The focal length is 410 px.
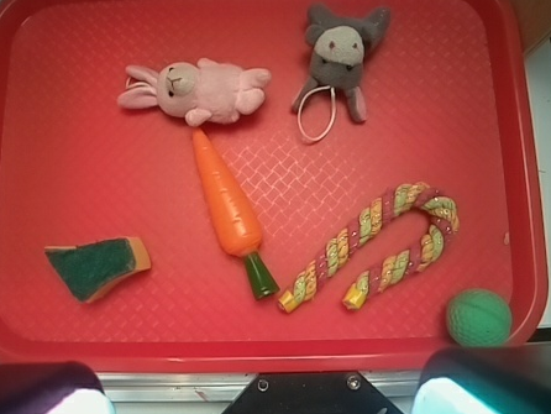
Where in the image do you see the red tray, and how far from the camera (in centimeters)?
[48, 37], 33.0 centimeters

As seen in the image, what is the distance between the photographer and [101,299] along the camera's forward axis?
0.948 feet

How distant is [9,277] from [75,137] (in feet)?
0.39

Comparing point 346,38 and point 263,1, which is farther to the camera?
point 263,1

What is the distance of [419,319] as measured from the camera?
0.947ft

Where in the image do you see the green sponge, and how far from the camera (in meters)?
(98, 268), 0.262 meters

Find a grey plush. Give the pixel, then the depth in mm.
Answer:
[341, 53], 285 mm

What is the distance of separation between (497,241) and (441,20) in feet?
0.58

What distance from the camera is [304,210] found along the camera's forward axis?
0.30 meters

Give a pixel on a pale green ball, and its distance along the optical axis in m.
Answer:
(478, 318), 0.265 m

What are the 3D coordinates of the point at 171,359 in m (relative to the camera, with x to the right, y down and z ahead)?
(-0.072, 0.105, 0.271)

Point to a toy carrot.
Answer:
(227, 203)

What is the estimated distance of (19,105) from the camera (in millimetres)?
318

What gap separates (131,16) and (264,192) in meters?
0.18

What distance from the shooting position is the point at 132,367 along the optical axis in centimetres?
27.0

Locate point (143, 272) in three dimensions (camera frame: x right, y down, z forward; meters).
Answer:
(-0.096, 0.047, 0.292)

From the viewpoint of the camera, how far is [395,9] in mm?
331

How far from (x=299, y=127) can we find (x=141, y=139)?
120 mm

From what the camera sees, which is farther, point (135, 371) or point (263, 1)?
point (263, 1)

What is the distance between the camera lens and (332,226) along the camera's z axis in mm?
299

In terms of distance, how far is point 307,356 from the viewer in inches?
10.76

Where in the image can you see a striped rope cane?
(376, 215)
